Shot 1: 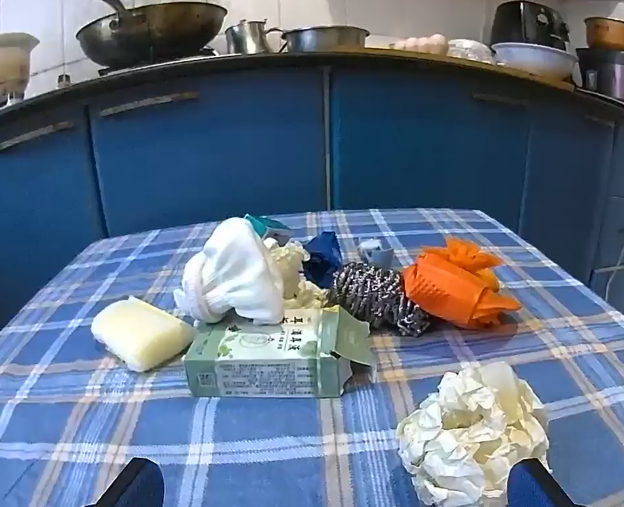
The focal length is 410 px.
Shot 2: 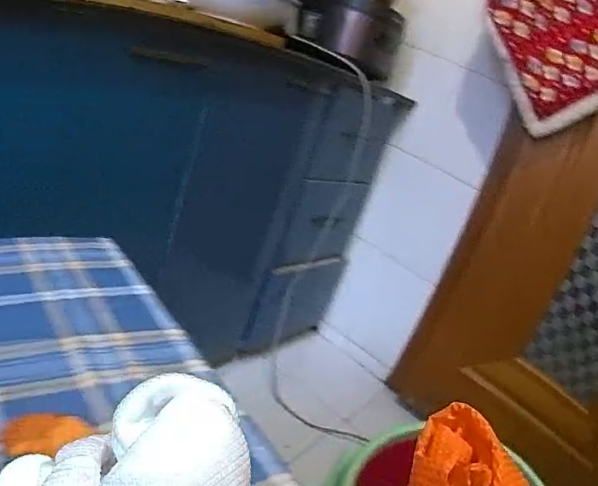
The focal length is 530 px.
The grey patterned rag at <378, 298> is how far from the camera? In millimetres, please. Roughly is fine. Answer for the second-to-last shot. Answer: ~262 millimetres
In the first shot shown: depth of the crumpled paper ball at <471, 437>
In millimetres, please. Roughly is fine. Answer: ~122 millimetres
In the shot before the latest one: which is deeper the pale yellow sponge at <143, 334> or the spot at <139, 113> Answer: the spot at <139, 113>
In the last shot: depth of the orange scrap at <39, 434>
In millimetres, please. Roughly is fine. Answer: ~231 millimetres
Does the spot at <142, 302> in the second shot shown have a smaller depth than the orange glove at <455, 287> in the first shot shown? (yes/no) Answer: no
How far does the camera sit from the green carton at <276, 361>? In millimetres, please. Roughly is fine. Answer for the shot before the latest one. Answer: ~206 millimetres
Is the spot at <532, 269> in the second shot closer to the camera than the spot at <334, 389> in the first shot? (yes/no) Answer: no
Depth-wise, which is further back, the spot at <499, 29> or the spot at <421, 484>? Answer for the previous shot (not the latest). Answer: the spot at <499, 29>
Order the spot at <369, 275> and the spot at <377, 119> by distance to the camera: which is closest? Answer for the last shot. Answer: the spot at <377, 119>
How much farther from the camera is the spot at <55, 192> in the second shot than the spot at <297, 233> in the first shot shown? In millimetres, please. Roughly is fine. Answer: 181 millimetres
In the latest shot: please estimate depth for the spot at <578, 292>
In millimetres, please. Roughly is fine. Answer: ~1224 millimetres
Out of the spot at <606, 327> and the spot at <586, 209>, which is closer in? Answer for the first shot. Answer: the spot at <606, 327>
